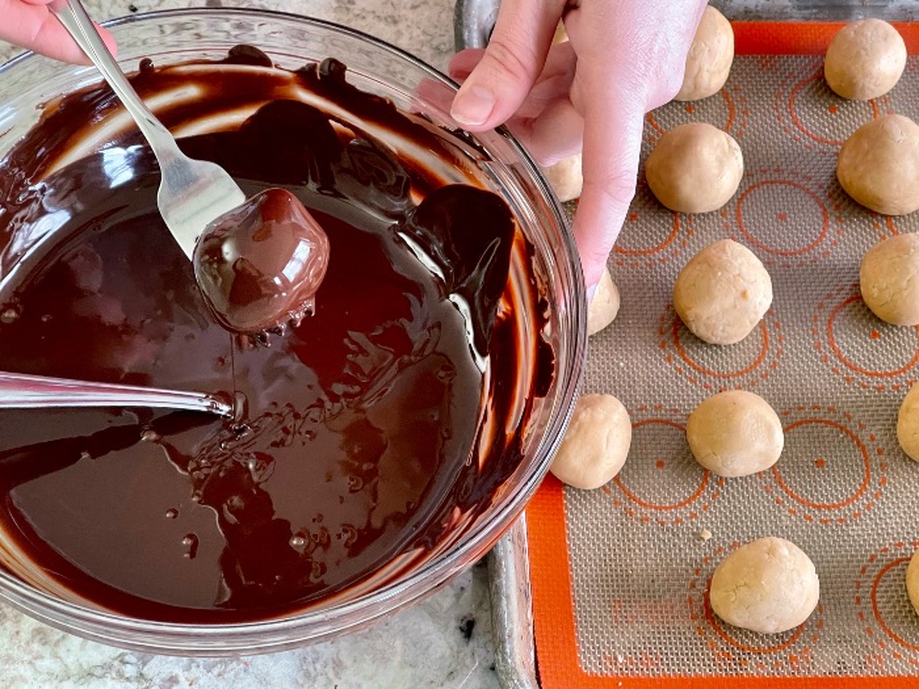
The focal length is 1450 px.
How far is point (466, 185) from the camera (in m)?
0.417
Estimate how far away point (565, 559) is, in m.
0.433
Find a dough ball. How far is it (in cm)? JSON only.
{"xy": [766, 587], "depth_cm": 40.7}
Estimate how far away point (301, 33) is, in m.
0.405
